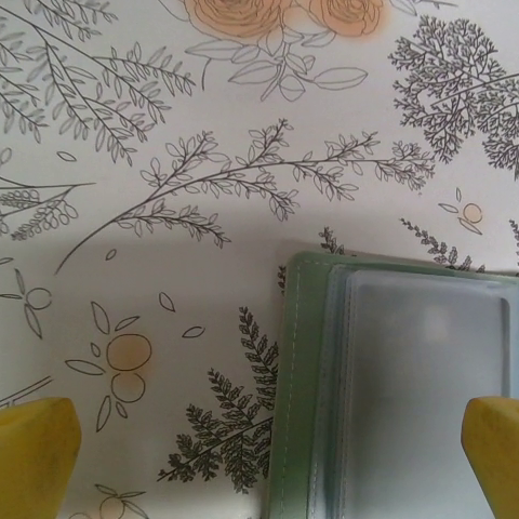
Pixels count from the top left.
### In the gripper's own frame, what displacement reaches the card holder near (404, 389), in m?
Right 0.037 metres, down 0.021 metres, forward 0.030 metres

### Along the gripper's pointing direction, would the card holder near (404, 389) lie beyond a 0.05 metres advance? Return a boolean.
False

